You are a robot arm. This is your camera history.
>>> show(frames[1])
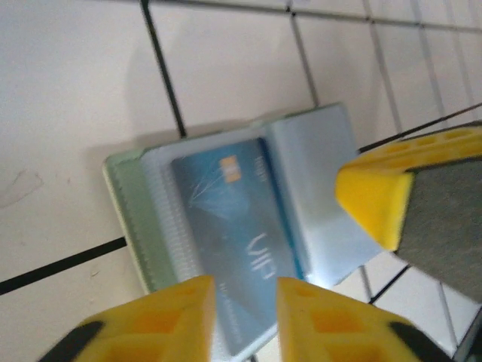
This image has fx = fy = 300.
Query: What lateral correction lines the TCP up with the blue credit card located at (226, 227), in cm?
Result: 0.7 centimeters to the left
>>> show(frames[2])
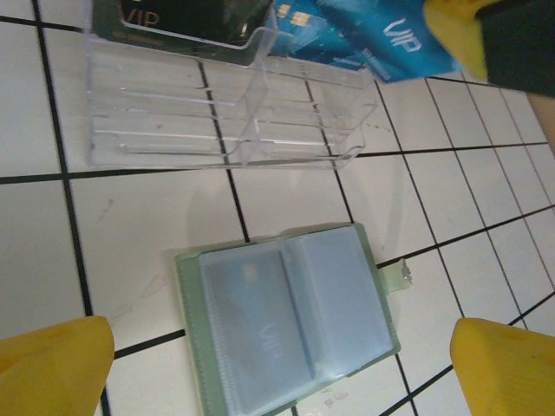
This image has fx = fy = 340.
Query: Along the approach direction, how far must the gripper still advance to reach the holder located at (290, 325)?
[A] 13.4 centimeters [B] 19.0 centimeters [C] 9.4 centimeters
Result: [C] 9.4 centimeters
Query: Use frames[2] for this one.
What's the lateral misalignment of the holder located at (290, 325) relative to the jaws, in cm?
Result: 0.8 centimeters to the right
